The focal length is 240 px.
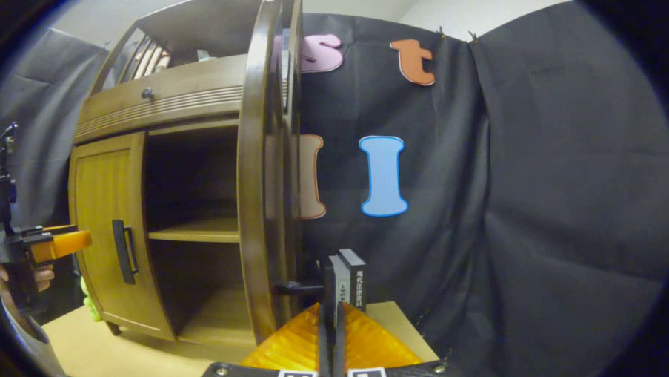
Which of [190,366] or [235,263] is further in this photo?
[235,263]

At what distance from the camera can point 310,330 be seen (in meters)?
0.111

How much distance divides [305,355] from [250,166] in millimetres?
129

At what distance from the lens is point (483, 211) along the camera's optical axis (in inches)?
32.29

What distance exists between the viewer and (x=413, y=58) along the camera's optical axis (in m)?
0.811

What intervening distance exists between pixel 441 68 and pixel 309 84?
577 millimetres

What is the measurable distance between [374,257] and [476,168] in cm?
56.9

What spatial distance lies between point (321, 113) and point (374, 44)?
44.9 cm

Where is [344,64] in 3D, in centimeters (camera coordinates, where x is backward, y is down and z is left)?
(-76.9, -52.4, -3.8)

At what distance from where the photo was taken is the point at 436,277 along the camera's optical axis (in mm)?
798

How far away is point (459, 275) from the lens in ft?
2.723

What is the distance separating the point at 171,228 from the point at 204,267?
0.318 metres

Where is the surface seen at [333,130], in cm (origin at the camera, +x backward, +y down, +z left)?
(-74.9, -21.2, 0.4)

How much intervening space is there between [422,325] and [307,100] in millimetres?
1084

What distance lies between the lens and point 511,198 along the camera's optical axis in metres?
0.696

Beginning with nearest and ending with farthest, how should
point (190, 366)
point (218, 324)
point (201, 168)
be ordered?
point (190, 366), point (218, 324), point (201, 168)

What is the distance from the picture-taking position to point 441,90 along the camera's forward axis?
2.677 ft

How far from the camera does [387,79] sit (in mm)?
778

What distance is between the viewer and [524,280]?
1.850 feet

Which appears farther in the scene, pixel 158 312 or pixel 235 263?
pixel 235 263

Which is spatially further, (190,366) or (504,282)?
(504,282)

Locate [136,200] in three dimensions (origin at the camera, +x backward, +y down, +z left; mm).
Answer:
(-325, 15, 365)

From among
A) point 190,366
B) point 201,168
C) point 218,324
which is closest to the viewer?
point 190,366
